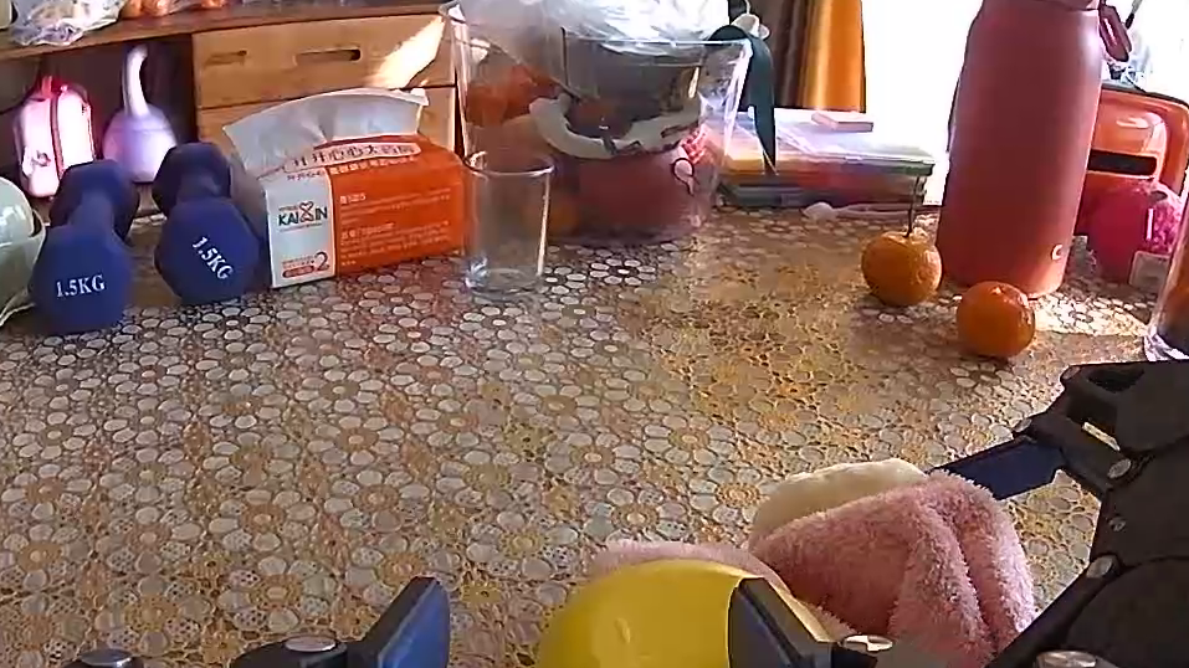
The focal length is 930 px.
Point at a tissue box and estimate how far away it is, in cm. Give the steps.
Pixel: (360, 201)
Opposite edges: (351, 139), (375, 269)
Apparent size = √((375 − 351)² + (269 − 139)²) = 132 px
True size ≈ 8.2 cm
Distance from the camera = focal length × true size / apparent size = 930 × 8.2 / 132 = 57.8 cm
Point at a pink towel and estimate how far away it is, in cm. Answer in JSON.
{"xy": [926, 560], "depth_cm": 23.0}
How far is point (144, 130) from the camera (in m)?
1.523
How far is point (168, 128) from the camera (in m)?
1.568
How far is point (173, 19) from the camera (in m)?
1.498
